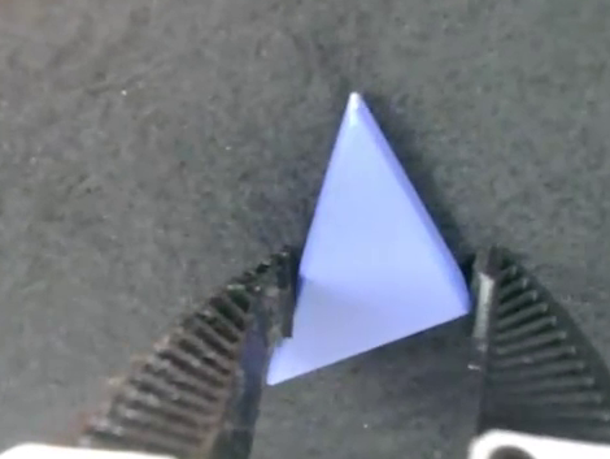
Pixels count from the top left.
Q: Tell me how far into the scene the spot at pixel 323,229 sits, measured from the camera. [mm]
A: about 108 millimetres
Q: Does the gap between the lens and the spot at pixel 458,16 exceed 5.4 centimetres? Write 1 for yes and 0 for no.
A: 1
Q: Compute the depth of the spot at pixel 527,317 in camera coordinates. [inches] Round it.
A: about 4 inches
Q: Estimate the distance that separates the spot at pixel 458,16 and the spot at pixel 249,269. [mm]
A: about 60 millimetres
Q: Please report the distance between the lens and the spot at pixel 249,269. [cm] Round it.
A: about 12 centimetres
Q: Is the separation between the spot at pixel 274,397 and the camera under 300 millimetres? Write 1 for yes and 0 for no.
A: 1
